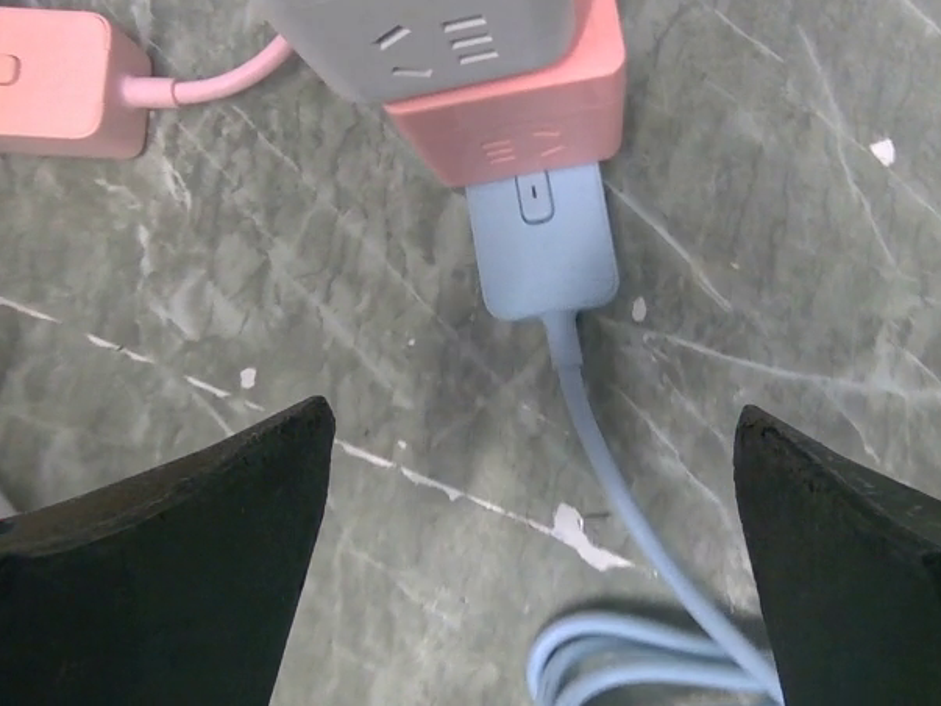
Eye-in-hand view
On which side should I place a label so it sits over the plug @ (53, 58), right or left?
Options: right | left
left
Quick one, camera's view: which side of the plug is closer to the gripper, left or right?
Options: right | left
right
